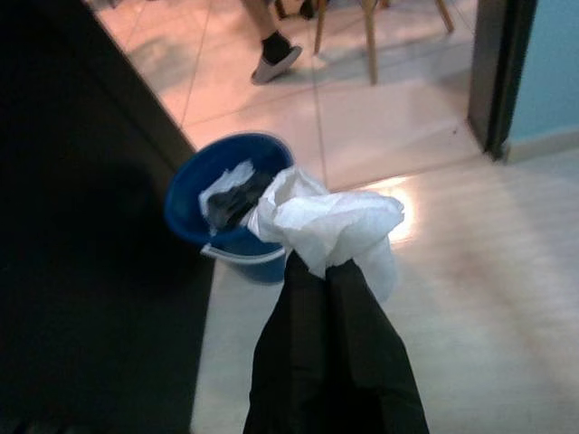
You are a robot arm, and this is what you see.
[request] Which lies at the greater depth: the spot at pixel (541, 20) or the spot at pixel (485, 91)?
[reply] The spot at pixel (485, 91) is further.
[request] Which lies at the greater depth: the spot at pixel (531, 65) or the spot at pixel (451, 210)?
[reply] The spot at pixel (451, 210) is further.
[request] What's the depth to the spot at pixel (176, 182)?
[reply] Roughly 0.809 meters from the viewpoint.
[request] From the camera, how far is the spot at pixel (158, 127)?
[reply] Looks like 0.891 meters.
